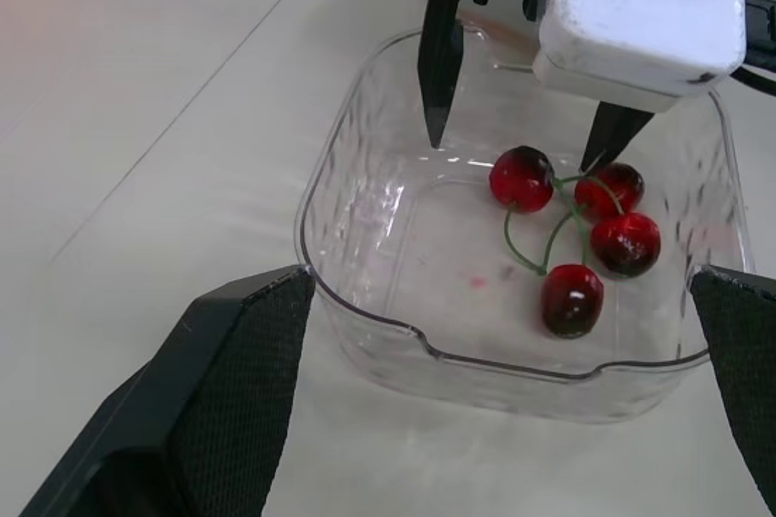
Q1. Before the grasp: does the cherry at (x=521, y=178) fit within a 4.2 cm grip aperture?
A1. Yep

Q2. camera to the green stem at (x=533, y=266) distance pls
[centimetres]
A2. About 26.4 cm.

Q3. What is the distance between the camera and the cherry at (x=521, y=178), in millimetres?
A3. Somewhere near 268 mm.

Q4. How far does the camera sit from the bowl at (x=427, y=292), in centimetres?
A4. Maybe 25.5 cm.

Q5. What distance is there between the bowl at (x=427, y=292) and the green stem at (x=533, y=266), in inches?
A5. I'd say 2.0 in.

